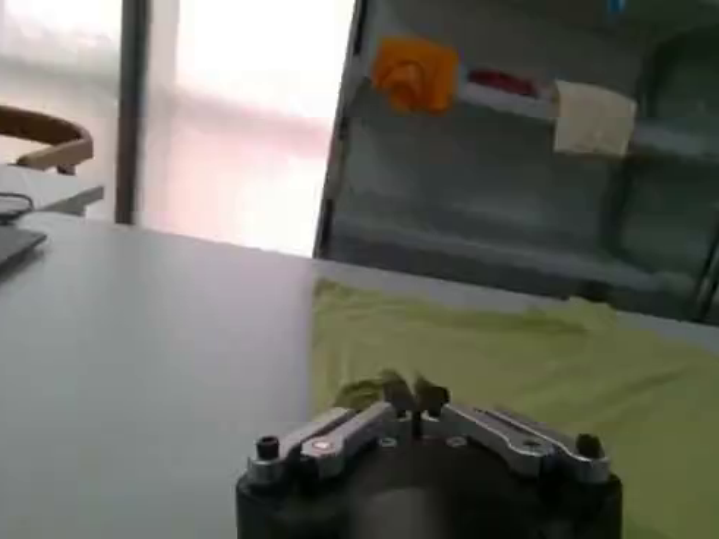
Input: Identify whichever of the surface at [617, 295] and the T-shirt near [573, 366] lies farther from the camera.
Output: The surface at [617, 295]
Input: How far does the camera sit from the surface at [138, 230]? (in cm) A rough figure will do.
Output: 60 centimetres
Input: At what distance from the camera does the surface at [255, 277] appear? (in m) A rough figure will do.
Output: 0.53 metres
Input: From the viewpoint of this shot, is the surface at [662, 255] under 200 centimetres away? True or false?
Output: True
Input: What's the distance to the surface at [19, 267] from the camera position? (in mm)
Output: 445 millimetres
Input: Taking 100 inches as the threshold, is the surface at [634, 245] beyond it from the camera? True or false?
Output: False
